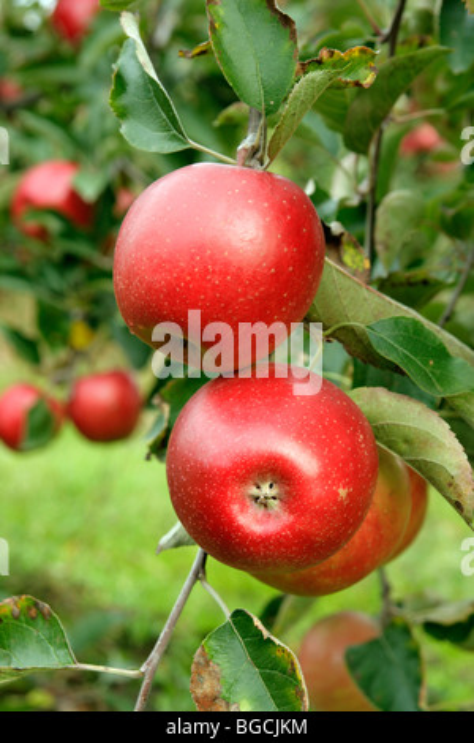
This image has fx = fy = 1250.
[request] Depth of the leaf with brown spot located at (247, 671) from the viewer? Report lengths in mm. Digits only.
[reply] 446
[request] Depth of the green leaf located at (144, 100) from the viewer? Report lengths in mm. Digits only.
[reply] 455
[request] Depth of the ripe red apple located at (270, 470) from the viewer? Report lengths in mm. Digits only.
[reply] 424
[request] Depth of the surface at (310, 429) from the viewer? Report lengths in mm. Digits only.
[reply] 427
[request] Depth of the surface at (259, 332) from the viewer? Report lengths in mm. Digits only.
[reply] 428
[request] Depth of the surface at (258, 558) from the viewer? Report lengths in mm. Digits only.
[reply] 428
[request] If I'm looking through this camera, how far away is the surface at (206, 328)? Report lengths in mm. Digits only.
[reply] 424
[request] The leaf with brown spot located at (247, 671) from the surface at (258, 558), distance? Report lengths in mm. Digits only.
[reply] 47
